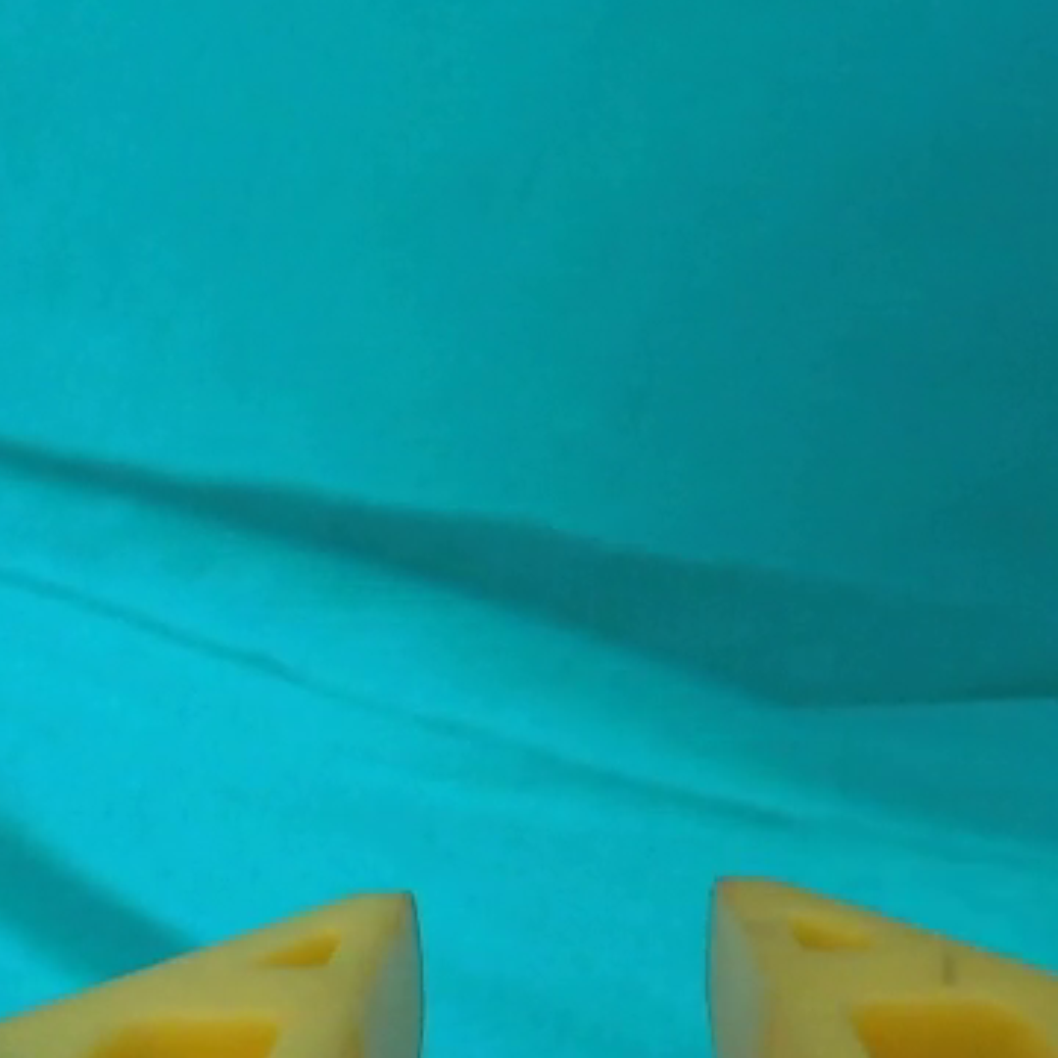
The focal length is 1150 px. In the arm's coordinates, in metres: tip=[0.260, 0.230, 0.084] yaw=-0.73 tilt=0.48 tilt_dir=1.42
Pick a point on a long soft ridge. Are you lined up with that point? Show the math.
Long soft ridge: pixel (495, 571)
Going straight down, the gripper lands at: (692, 753)
Offset right in the image ≈ -0.027 m
Offset up in the image ≈ 0.024 m
Image right, in the arm's axes = (cos(yaw), sin(yaw)) = (cos(-0.73), sin(-0.73)) = (0.745, -0.667)
Image up, in the arm's axes = (-sin(yaw), cos(yaw)) = (0.667, 0.745)
Move = offset right · image right + offset up · image up = -0.027 · (0.745, -0.667) + 0.024 · (0.667, 0.745) = (-0.004, 0.036) m
Goal = tip + move = (0.260, 0.230) + (-0.004, 0.036) = (0.256, 0.266) m
Distance to move = √((-0.004)² + 0.036²) = 0.036 m
Lined up (within 0.02 m)? 0.036 ≥ 0.02, so no
